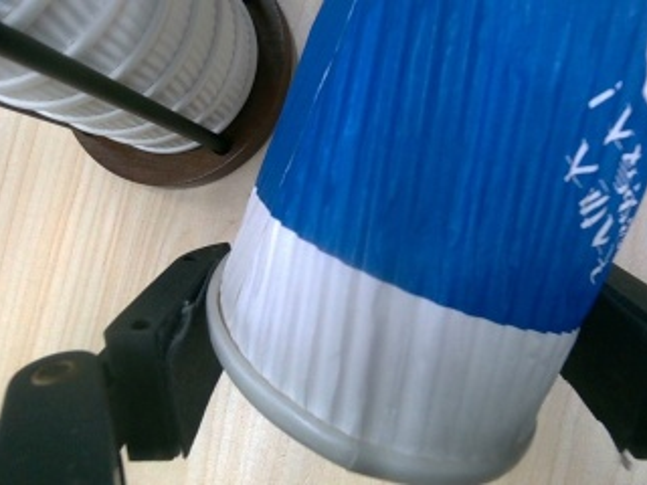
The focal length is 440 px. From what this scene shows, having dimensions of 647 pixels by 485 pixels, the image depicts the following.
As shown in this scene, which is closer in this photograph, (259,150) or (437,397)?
(437,397)

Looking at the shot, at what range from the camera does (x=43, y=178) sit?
21.4cm

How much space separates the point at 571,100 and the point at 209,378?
7.1 cm

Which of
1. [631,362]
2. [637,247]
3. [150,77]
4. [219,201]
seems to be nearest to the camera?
[631,362]

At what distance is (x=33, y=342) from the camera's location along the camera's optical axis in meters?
0.214

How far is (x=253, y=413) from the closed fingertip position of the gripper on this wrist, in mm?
112

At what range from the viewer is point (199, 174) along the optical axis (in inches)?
7.33

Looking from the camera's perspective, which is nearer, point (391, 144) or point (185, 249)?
point (391, 144)

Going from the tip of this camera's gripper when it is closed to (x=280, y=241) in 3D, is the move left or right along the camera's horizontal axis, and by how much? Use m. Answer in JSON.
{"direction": "left", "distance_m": 0.021}

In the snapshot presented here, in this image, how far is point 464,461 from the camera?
0.062 meters

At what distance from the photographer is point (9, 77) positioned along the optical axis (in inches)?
4.36

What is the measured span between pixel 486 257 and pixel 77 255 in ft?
0.683

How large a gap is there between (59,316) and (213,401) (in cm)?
8.5

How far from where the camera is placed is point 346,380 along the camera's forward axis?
2.30 inches

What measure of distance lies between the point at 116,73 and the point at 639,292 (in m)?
0.132

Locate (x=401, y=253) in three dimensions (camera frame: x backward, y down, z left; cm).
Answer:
(-5.2, 0.1, -0.9)

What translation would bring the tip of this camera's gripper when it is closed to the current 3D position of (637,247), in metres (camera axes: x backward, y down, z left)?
(-0.047, -0.006, -0.104)

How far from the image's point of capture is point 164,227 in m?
0.201

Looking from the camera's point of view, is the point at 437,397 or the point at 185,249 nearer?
the point at 437,397

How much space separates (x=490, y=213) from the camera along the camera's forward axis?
0.048 metres

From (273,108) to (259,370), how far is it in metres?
0.139

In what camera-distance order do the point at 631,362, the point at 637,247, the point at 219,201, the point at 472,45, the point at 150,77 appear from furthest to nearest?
the point at 219,201
the point at 637,247
the point at 150,77
the point at 631,362
the point at 472,45

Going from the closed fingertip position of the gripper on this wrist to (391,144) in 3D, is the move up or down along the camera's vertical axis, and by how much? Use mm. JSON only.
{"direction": "up", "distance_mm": 19}

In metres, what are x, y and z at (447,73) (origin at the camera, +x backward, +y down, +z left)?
(-0.045, -0.018, -0.013)

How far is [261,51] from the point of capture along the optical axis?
7.10 inches

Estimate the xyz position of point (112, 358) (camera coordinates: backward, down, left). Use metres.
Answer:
(-0.064, 0.017, 0.030)
